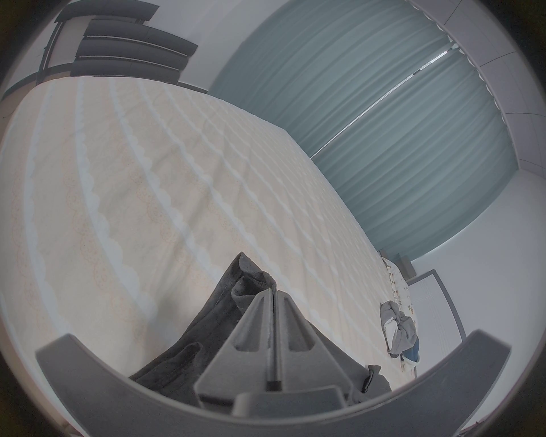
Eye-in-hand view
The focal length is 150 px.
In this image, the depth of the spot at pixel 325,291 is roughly 27.8cm.
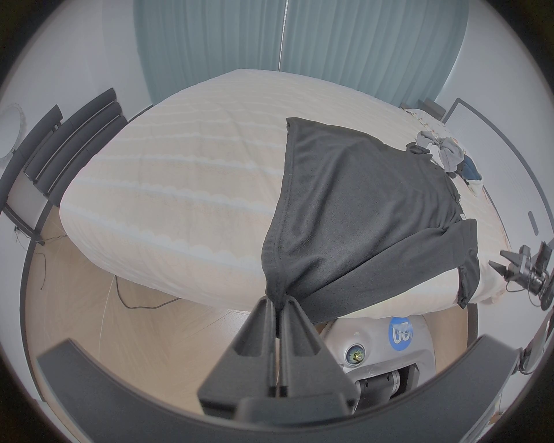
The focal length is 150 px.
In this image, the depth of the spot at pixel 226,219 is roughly 18.4cm.
